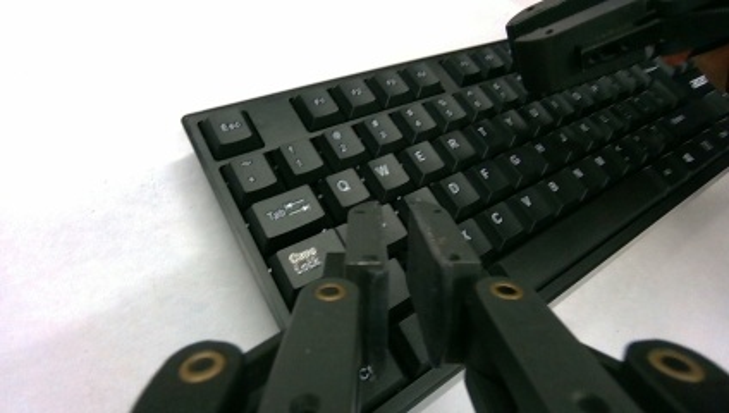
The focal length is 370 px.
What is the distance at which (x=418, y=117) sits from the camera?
0.542 feet

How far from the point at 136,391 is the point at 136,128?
0.102m

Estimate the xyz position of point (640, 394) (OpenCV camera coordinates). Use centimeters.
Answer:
(3.9, 2.7, 5.3)

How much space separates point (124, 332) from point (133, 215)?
0.042 meters

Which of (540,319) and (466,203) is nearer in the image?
(540,319)

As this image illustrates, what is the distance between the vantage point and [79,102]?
0.154m

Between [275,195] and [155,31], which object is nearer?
[275,195]

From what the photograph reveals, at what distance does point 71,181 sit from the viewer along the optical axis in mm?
137

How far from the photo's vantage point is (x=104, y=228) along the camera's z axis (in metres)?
0.131

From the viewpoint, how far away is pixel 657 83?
9.23 inches

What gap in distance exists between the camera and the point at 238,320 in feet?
0.417

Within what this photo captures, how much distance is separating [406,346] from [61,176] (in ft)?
0.454

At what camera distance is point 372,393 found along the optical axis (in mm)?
105

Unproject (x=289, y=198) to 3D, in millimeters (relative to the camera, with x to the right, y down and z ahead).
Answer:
(-26, -3, 132)

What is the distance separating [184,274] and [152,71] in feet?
0.334

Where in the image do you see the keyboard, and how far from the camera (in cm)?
(480, 162), 16.8 cm

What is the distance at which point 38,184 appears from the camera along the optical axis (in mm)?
133

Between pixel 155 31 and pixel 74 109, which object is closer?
pixel 74 109
